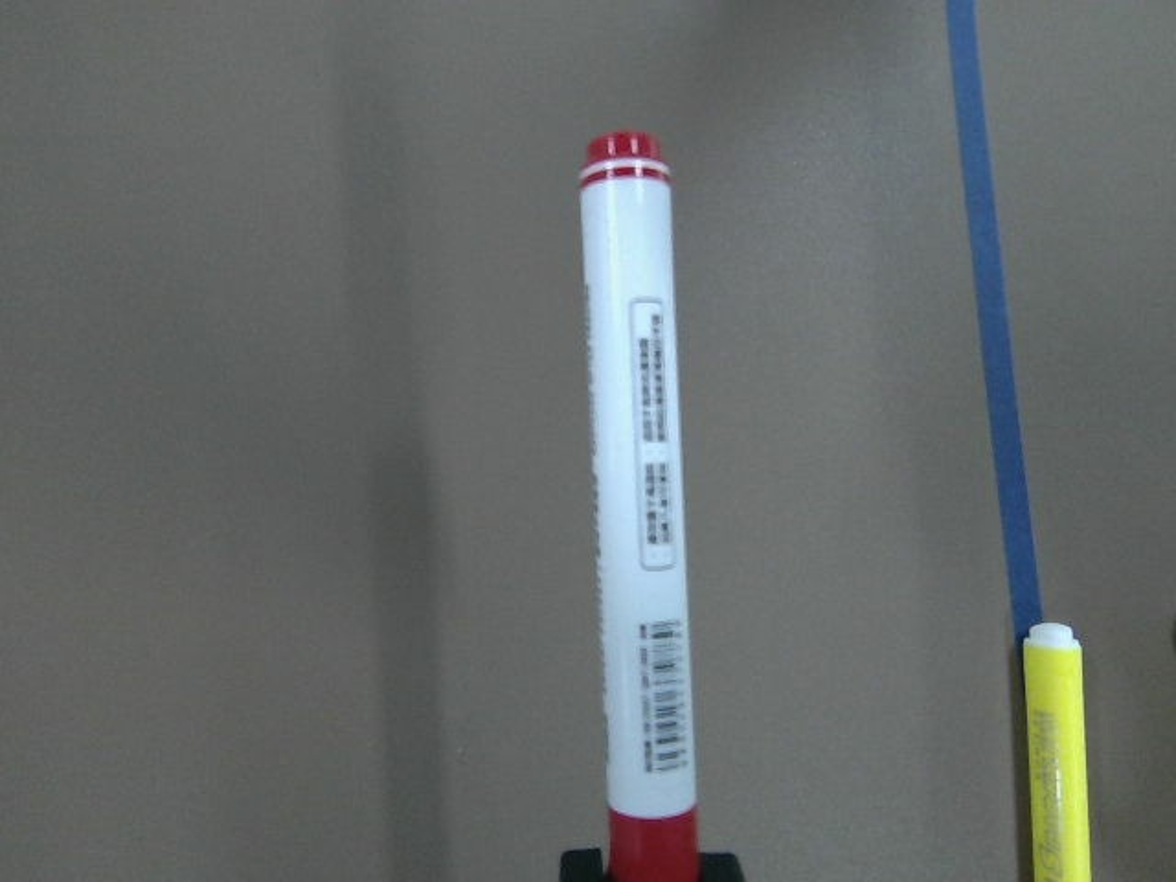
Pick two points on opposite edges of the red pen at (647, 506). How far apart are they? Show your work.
Real size ≈ 1.4 cm
Edge pixels: (597, 508), (683, 505)
Apparent size = √((683 − 597)² + (508 − 505)²) = 86 px
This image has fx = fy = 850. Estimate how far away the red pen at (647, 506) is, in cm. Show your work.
Distance = focal length × real size / apparent size = 850 × 1.4 / 86 = 13.8 cm
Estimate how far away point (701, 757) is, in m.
0.247
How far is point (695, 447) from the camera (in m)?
0.254
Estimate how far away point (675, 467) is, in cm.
13.5
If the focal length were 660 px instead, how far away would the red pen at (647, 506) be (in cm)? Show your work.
Distance = focal length × real size / apparent size = 660 × 1.4 / 86 = 10.7 cm
